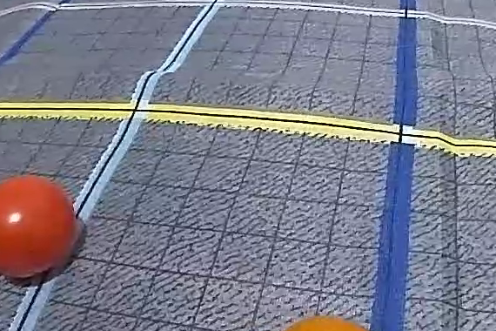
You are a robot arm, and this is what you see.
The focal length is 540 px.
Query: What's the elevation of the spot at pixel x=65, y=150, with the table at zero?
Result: 0.00 m.
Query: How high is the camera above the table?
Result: 0.12 m.
